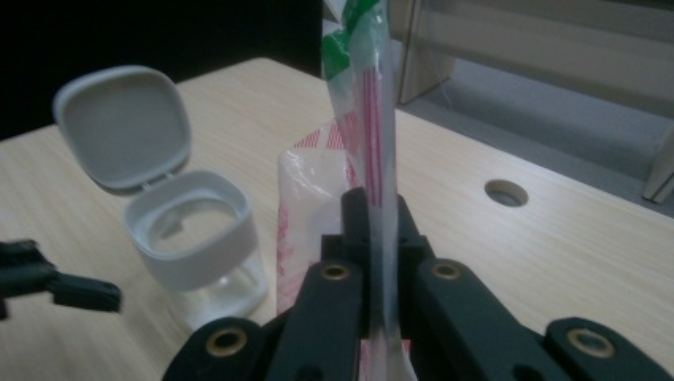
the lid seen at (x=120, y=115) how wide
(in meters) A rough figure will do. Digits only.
0.07
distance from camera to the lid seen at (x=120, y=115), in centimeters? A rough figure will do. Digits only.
22
